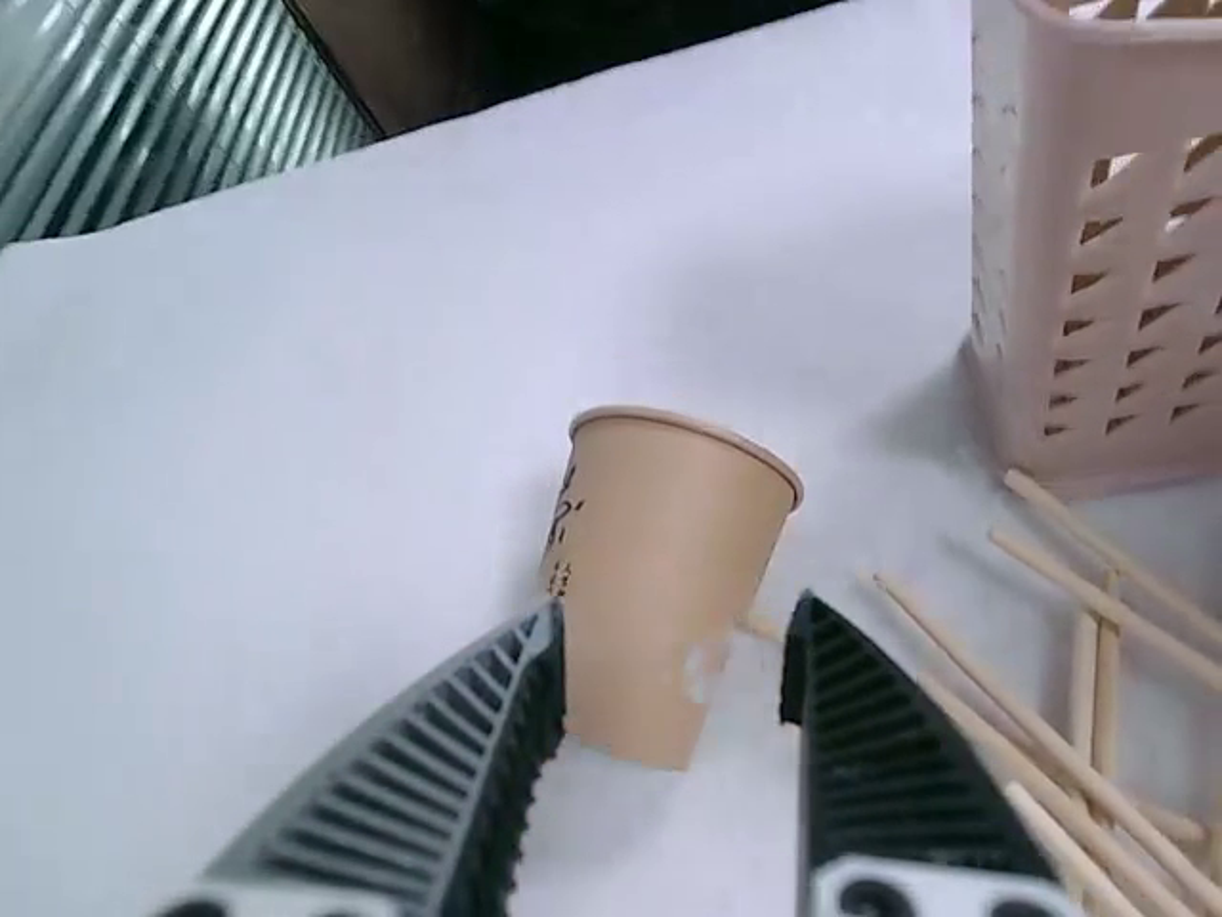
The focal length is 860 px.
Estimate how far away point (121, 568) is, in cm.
37.2
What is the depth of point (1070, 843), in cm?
20.6
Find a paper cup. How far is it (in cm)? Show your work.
Location: (673, 505)
Endpoints: (571, 733), (702, 423)
Apparent span = √((702 - 571)² + (733 - 423)²) = 337 px
Physical span ≈ 8.5 cm
Distance = focal length · physical span / apparent span = 860 · 8.5 / 337 = 21.7 cm
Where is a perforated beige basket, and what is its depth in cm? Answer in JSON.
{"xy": [1093, 352], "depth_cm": 20.8}
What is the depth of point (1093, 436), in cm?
23.8
